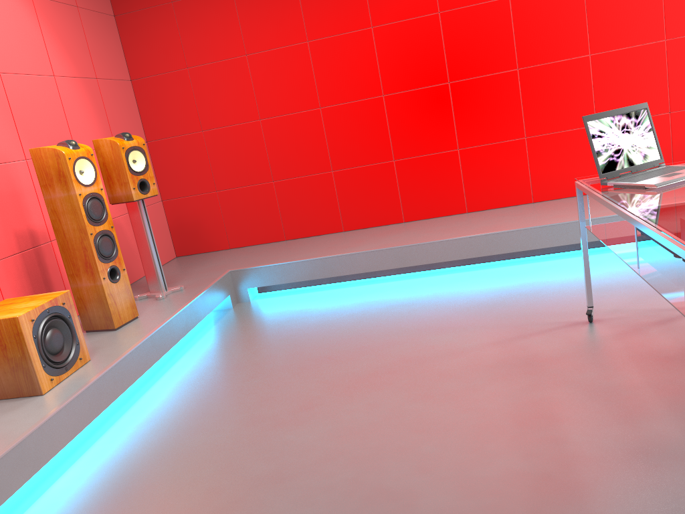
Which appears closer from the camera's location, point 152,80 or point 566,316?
point 566,316

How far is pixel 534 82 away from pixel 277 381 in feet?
9.67

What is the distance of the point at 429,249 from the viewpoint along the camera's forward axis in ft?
13.0

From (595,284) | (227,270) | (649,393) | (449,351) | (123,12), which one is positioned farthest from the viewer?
(123,12)

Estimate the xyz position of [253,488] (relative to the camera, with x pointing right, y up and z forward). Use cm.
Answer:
(-30, -78, 201)

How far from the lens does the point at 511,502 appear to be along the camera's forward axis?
1705 millimetres

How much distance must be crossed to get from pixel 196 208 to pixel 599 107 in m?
3.25

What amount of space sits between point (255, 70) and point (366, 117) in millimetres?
945

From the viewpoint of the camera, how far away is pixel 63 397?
2455 mm

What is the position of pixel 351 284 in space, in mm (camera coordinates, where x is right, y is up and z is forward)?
(64, -193, 4229)

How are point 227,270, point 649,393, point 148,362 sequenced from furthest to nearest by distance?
point 227,270
point 148,362
point 649,393

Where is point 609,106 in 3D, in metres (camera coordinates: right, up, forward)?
(1.94, 1.09, 4.30)

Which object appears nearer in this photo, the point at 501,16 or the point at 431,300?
the point at 431,300

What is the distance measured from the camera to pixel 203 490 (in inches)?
80.9

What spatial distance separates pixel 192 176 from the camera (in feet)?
16.2

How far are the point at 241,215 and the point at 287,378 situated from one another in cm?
238

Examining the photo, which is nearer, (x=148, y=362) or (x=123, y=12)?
(x=148, y=362)

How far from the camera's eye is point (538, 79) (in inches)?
170

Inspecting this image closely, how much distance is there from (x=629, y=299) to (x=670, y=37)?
2225mm

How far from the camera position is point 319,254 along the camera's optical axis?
4.20 meters

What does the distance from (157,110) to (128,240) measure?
1.15 meters

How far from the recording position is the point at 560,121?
14.3 ft

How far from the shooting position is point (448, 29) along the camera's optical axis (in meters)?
4.34
